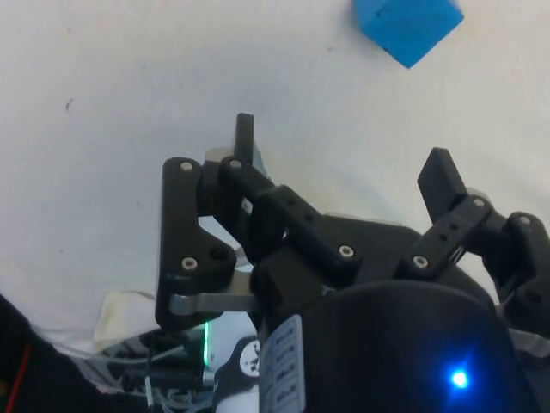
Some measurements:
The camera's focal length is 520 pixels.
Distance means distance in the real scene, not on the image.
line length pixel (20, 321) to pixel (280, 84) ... 840mm
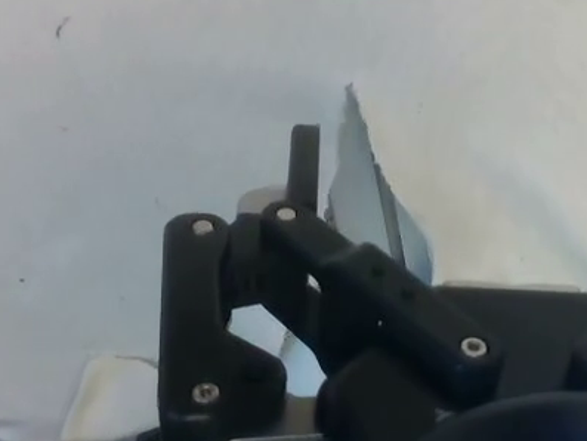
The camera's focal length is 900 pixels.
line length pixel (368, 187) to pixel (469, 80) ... 96mm
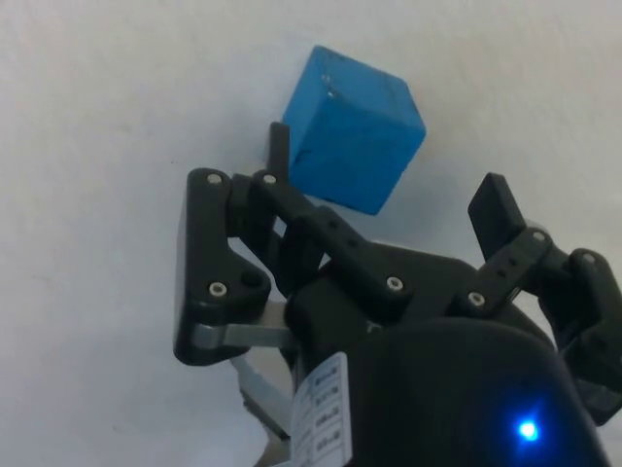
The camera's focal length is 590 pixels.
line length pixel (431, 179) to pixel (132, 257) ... 178mm
